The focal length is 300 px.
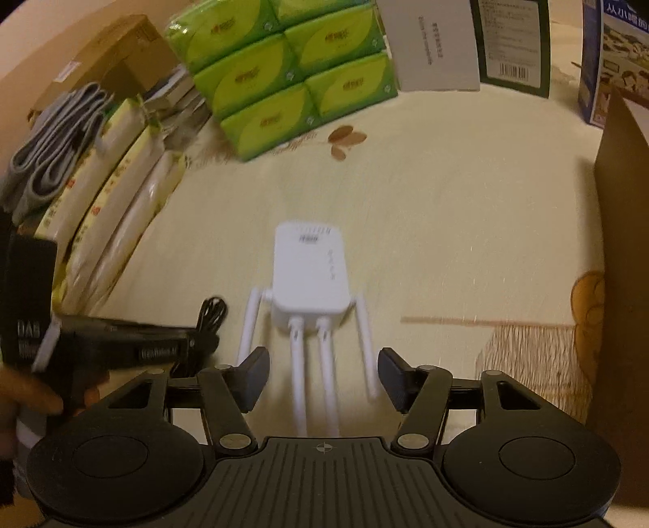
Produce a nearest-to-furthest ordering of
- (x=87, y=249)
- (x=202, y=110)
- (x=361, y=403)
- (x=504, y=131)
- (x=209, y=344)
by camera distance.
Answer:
1. (x=361, y=403)
2. (x=209, y=344)
3. (x=504, y=131)
4. (x=87, y=249)
5. (x=202, y=110)

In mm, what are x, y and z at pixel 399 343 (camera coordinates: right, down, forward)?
(57, 46, 219)

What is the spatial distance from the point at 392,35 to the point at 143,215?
483mm

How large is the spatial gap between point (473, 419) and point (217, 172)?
0.471m

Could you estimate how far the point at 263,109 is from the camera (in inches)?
14.66

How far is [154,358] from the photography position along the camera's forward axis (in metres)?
0.174

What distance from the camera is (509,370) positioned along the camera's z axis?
180mm

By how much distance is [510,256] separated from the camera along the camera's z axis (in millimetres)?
224

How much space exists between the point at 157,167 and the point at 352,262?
0.406 m

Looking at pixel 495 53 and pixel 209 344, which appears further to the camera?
pixel 495 53

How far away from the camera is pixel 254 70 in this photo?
0.324 meters

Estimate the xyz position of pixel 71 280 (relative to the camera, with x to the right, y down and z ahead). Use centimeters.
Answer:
(-36.3, -0.3, 32.8)

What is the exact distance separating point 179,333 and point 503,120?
17.68 inches

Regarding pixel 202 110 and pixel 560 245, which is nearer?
pixel 560 245

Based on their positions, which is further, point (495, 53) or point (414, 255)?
point (495, 53)

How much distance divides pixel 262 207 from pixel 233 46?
0.225 metres

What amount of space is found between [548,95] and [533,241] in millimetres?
323

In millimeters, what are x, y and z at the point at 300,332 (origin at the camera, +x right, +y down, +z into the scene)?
(-16, 37, 220)

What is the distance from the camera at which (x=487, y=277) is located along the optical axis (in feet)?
0.729

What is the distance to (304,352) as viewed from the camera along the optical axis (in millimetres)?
229

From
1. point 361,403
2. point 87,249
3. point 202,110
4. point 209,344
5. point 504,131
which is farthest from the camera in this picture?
point 202,110

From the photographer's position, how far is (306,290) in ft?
0.717

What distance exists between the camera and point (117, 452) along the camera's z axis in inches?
1.77
